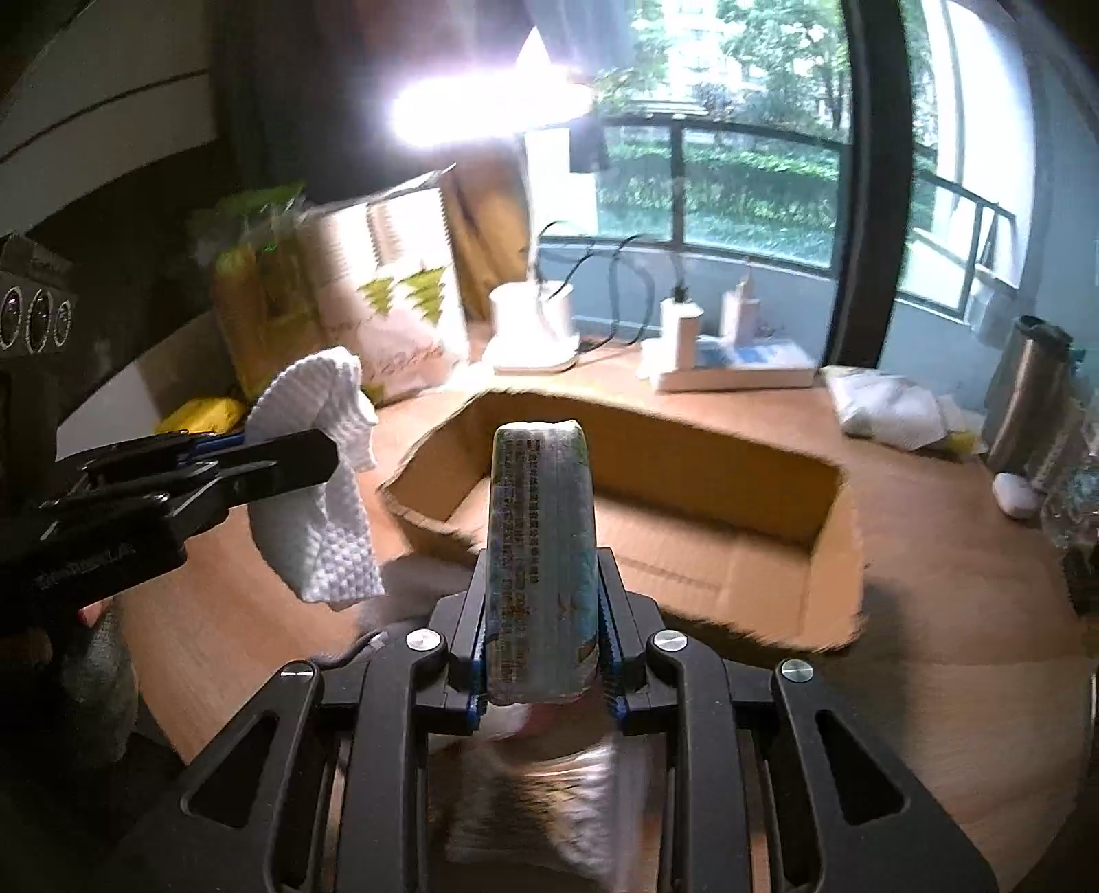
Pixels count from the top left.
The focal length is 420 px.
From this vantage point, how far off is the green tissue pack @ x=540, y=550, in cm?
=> 8.8 cm
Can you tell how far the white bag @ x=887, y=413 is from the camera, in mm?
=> 309 mm
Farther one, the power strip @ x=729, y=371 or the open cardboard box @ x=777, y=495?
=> The power strip
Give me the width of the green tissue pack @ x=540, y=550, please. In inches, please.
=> 0.9 in
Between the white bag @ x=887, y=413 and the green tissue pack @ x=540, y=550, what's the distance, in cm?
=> 40.5 cm
